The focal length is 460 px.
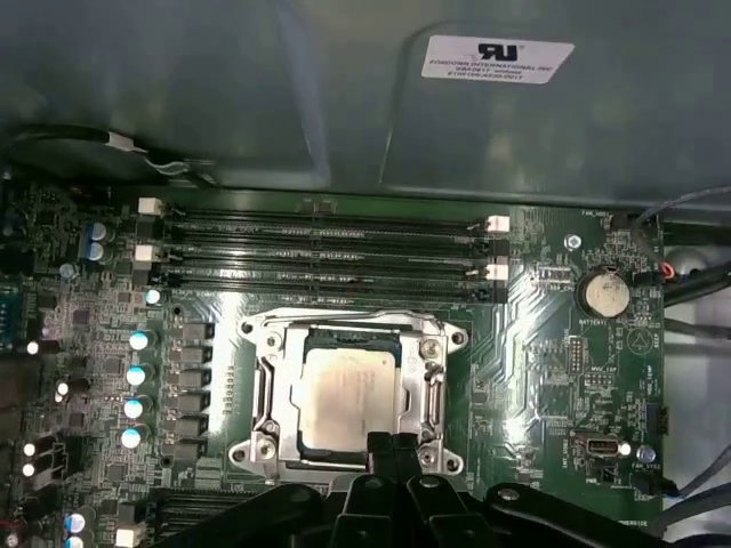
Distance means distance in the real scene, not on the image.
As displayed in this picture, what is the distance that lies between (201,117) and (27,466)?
0.159 meters

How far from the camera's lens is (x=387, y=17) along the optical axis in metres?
0.087

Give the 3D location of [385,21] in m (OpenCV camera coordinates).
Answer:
(0.004, -0.050, 0.088)

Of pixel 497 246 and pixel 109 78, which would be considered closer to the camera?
pixel 109 78

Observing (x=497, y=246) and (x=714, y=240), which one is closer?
(x=497, y=246)

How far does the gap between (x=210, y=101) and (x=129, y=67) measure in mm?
23

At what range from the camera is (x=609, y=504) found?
201 mm

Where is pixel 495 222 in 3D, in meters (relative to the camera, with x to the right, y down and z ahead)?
(0.056, -0.024, 0.191)

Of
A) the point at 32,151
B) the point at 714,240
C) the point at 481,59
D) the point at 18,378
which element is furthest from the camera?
the point at 714,240

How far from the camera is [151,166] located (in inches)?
7.32

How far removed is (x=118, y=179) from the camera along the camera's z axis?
0.665 ft

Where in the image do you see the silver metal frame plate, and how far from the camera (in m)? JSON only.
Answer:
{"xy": [425, 377], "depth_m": 0.196}

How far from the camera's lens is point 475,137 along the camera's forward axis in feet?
0.471

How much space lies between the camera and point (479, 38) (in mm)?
92

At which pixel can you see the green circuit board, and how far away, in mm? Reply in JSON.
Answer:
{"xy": [548, 365], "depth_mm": 204}

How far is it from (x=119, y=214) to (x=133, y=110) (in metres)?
0.080

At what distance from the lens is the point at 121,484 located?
7.72 inches

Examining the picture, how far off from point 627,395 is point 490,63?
0.171 metres

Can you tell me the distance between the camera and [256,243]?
0.203 meters
